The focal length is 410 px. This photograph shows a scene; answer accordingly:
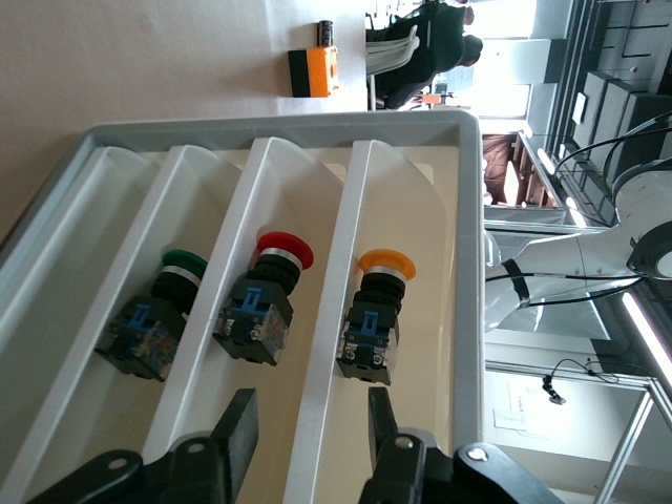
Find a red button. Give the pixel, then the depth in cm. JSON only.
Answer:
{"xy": [268, 295], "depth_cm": 22.7}

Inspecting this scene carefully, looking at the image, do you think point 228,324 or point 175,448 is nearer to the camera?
point 175,448

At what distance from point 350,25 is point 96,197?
99.8cm

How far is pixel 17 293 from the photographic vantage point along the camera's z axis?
0.244m

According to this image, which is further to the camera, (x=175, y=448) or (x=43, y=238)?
(x=43, y=238)

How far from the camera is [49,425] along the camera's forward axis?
0.640 feet

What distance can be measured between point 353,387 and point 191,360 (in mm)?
83

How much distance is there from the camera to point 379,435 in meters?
0.124

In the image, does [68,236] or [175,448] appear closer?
[175,448]

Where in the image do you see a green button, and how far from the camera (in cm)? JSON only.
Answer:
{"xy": [158, 315], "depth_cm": 23.3}

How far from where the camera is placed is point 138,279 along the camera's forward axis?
24.8cm

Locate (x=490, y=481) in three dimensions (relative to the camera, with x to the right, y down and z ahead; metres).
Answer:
(0.036, 0.054, 0.096)

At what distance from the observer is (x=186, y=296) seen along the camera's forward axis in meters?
0.253

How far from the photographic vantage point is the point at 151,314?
23.4 cm

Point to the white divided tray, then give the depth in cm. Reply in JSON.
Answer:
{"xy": [284, 128], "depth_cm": 26.2}

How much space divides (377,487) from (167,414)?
0.127m

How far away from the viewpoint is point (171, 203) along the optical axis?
0.275 m

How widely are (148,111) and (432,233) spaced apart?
0.287 m

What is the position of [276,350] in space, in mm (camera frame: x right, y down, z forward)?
(-35, 53, 231)

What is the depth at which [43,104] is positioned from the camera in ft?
0.905
